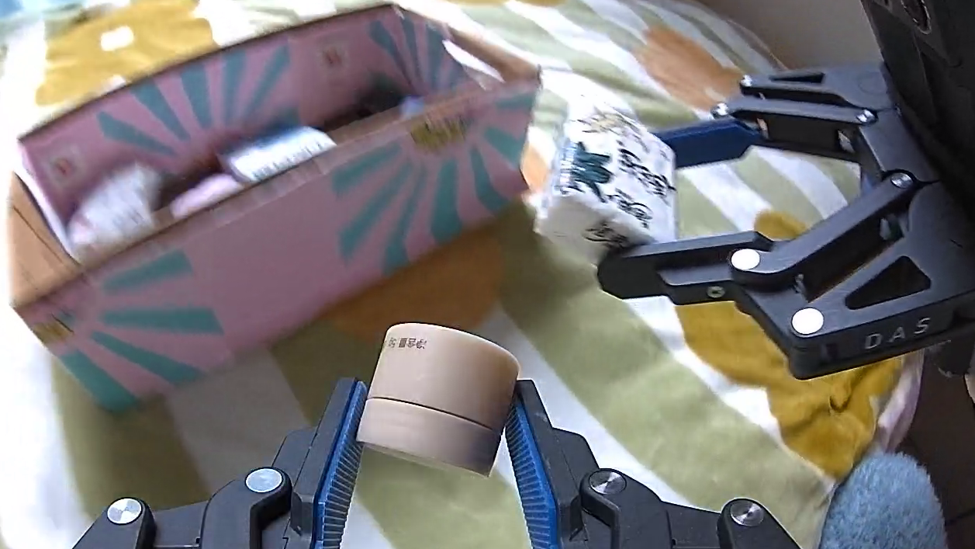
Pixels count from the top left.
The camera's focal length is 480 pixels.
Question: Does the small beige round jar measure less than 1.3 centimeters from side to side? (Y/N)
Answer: N

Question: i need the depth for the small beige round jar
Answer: Roughly 10 centimeters

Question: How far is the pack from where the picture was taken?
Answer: Roughly 14 centimeters

